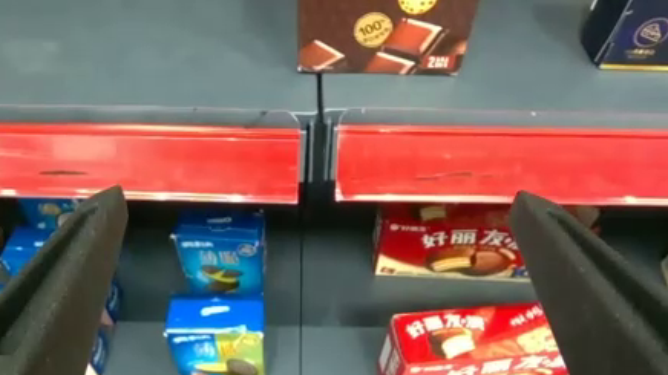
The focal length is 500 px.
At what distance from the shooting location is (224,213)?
22.32 inches

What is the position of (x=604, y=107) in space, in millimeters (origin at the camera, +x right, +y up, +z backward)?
(135, 40, -268)

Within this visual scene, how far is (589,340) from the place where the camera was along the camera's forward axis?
0.317 ft

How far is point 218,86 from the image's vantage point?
26.8cm

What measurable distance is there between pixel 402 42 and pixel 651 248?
0.627 meters

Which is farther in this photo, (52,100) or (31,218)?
(31,218)

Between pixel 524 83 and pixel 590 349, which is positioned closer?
pixel 590 349

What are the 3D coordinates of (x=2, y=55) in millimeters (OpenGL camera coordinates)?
(-195, 78, -280)

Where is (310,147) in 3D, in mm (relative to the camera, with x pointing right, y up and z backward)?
(-13, 21, -264)

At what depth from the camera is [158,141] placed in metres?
0.252

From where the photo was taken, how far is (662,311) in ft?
0.292

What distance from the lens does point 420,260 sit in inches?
26.14

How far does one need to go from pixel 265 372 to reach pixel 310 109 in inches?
16.60

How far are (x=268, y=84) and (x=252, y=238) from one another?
0.307m

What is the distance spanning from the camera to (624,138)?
0.869ft

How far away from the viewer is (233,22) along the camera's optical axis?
0.313 meters

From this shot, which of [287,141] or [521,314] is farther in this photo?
[521,314]

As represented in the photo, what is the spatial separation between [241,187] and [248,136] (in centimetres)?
2.9

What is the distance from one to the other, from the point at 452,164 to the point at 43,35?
0.832 feet

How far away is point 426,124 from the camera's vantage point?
261mm

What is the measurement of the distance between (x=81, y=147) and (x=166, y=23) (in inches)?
4.09

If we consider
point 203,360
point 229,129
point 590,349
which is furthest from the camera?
point 203,360

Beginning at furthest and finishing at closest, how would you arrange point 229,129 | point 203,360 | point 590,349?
point 203,360, point 229,129, point 590,349
